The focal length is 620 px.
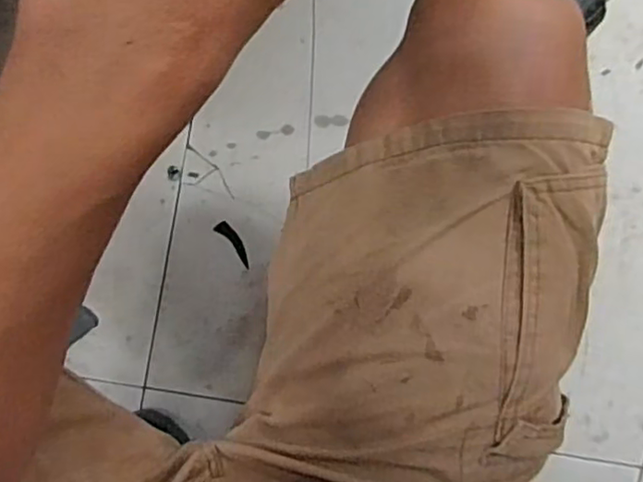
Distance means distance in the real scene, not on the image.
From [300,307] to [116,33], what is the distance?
294 millimetres

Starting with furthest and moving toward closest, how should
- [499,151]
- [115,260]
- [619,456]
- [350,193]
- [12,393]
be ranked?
[619,456], [115,260], [350,193], [499,151], [12,393]

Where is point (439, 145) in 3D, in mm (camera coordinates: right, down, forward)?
(65, -55, 371)

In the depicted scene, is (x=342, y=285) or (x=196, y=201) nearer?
(x=342, y=285)

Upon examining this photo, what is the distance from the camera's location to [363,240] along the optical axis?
1.279 ft

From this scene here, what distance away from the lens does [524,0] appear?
0.37 meters

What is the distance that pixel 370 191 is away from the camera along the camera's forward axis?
15.39 inches

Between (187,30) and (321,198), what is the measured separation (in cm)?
27.6

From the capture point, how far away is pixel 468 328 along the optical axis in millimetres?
369

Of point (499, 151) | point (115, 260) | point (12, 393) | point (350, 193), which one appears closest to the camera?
point (12, 393)

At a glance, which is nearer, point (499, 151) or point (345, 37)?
point (499, 151)

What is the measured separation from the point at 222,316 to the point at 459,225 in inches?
15.21

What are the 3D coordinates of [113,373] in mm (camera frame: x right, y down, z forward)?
(-234, 148, 665)

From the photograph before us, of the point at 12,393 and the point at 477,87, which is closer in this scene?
the point at 12,393

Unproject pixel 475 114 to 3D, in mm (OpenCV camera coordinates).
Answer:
(83, -70, 363)

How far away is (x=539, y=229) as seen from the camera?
0.36 meters

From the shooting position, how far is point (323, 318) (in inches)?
15.92

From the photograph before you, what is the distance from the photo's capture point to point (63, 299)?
18.1 cm

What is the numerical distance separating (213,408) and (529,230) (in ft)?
1.49

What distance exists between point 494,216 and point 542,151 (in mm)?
44

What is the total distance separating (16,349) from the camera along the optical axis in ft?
0.57

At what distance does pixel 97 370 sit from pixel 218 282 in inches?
6.54

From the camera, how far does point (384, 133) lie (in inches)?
15.34
